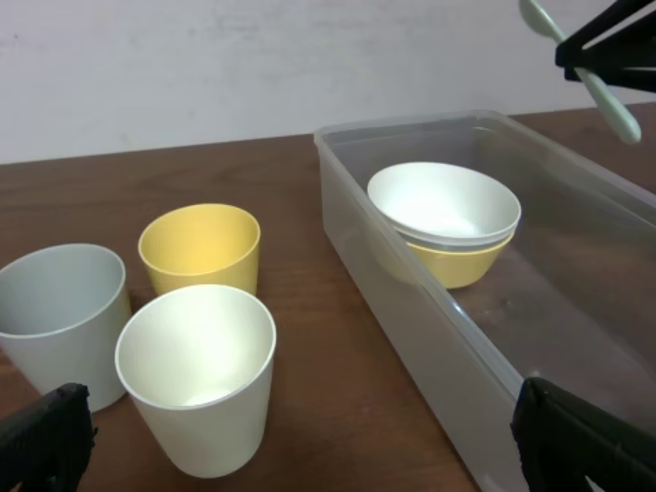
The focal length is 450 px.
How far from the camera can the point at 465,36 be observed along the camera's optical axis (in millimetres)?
594

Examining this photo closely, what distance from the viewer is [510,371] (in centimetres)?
18.7

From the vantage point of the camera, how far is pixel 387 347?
318mm

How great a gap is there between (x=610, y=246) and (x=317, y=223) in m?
0.240

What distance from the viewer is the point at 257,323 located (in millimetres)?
229

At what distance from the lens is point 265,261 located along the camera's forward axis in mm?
389

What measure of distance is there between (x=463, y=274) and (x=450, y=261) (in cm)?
2.3

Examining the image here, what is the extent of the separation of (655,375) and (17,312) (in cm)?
40.7

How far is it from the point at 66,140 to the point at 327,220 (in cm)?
35.7

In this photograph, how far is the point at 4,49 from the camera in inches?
17.74

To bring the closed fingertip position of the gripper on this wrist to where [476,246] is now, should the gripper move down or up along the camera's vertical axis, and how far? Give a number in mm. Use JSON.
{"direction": "up", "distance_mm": 33}

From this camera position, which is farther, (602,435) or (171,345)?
(171,345)

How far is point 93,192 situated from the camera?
0.471 metres

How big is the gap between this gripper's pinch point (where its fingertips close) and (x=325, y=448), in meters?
0.180

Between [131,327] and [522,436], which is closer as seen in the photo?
[522,436]

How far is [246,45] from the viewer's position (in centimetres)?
52.2

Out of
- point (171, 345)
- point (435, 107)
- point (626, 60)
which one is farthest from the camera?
point (435, 107)

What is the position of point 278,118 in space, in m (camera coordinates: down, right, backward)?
(-0.169, -0.067, -0.585)

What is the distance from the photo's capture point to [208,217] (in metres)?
0.305

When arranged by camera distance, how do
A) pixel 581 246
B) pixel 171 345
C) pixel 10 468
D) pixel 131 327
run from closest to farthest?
pixel 10 468, pixel 131 327, pixel 171 345, pixel 581 246

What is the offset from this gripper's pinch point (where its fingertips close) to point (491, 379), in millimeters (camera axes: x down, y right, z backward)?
(22, 76, -95)

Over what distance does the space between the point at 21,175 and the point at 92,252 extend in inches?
13.23

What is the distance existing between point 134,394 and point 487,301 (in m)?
0.275

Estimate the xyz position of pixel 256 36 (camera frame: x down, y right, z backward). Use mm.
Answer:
(-248, -86, -519)

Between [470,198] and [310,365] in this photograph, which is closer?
[310,365]

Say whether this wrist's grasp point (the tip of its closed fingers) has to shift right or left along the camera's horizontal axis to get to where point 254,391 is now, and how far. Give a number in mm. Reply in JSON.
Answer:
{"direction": "left", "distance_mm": 25}

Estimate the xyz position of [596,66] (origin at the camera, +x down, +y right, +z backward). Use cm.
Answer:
(-11.1, 16.5, -28.4)
